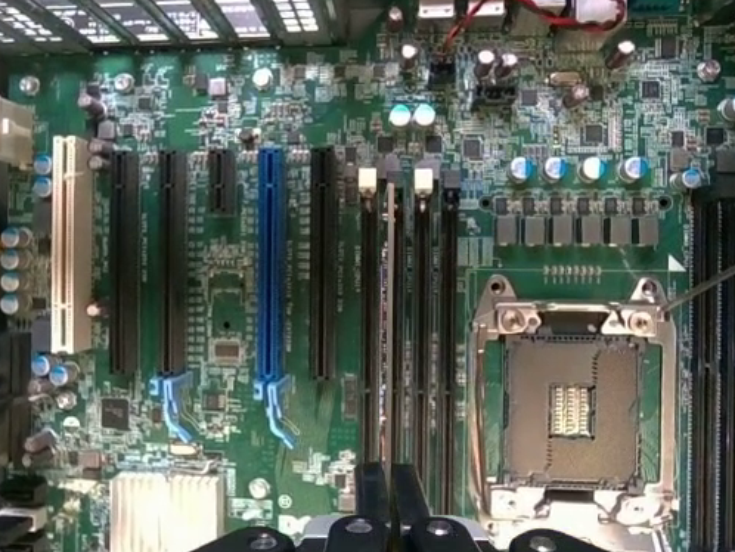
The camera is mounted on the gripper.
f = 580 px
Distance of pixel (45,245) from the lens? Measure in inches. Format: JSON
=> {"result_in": 9.3}
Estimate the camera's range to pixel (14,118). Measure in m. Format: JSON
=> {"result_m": 0.222}
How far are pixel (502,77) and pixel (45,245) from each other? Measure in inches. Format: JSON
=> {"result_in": 7.8}
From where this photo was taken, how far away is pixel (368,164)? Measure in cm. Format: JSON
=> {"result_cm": 23.0}
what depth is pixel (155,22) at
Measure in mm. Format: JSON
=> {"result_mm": 209}
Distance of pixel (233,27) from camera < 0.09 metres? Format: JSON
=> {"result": false}
